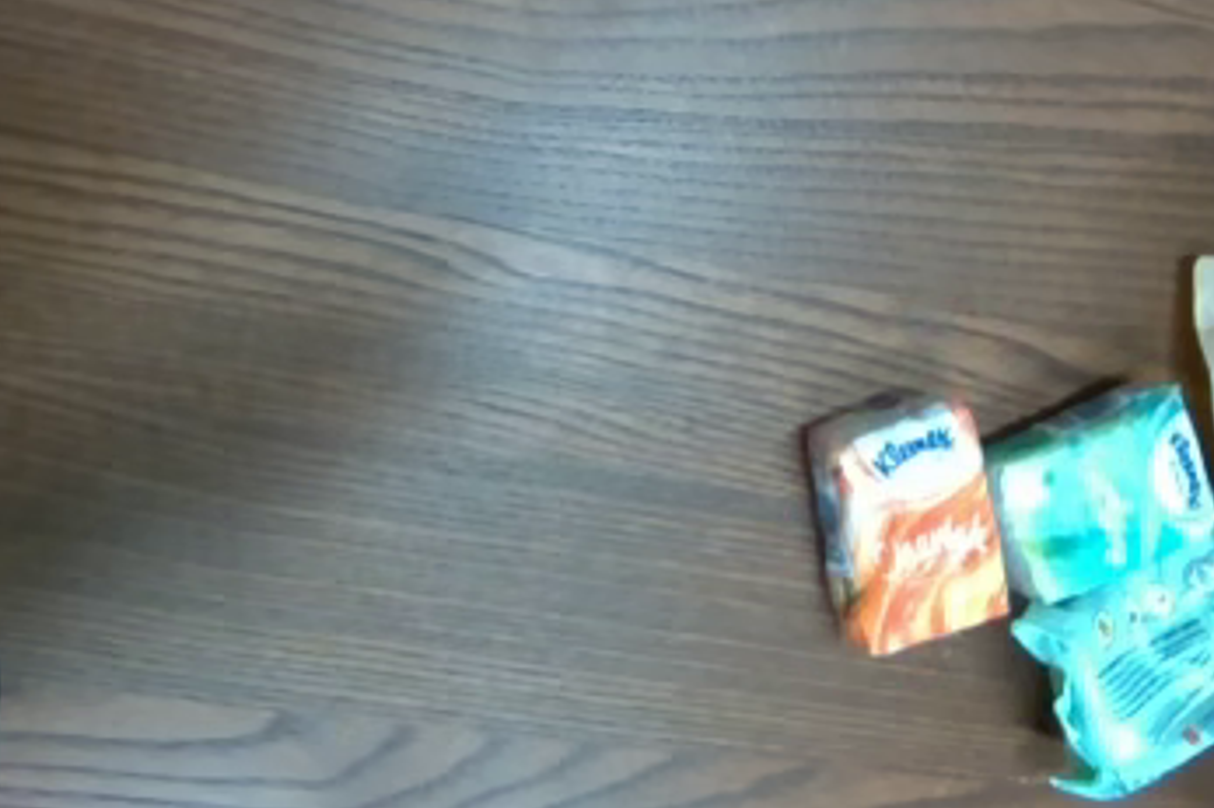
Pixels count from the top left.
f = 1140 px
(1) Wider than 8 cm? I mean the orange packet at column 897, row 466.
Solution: No
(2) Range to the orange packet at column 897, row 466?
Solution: About 36.1 cm
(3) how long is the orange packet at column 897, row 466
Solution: About 7.8 cm
